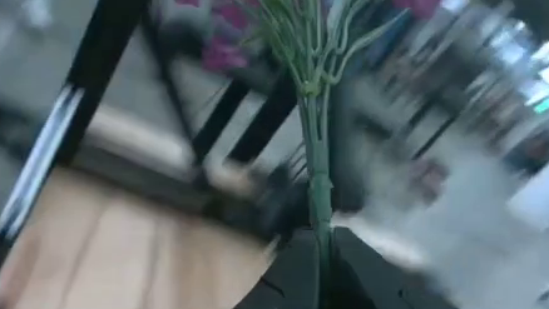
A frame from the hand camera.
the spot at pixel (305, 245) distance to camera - 9.2 cm
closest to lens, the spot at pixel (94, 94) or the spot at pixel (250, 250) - the spot at pixel (94, 94)
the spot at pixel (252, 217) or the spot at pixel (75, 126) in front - the spot at pixel (75, 126)
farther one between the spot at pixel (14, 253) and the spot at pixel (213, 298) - the spot at pixel (213, 298)
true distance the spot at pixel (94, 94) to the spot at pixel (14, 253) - 18.0 cm
